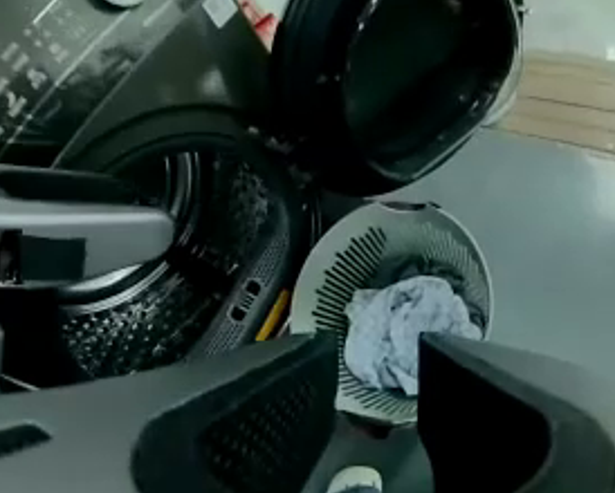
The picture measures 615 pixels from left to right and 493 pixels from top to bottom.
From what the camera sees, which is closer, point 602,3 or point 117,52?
point 117,52

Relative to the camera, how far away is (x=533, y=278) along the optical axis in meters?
0.640

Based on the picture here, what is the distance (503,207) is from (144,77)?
781mm

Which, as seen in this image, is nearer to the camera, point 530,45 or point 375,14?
point 375,14

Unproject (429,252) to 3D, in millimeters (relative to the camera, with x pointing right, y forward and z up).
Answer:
(257, 689, -18)

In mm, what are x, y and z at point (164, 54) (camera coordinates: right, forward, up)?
(-153, 304, 186)

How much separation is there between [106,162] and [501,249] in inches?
29.81

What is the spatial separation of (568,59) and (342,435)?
1.508 meters

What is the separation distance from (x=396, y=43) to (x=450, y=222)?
0.295 meters

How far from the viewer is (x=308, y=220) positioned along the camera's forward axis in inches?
23.40

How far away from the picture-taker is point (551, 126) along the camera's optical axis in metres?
0.818

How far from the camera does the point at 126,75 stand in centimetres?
28.7

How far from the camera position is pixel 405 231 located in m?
0.651

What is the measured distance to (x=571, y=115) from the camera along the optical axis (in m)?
0.801

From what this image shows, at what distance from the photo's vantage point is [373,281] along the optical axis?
2.417 ft

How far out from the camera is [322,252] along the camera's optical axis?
613 mm

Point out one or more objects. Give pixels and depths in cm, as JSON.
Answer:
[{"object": "drum", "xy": [234, 225], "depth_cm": 71.0}]

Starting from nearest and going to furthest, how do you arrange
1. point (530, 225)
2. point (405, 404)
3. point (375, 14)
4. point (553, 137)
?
point (375, 14) → point (405, 404) → point (530, 225) → point (553, 137)
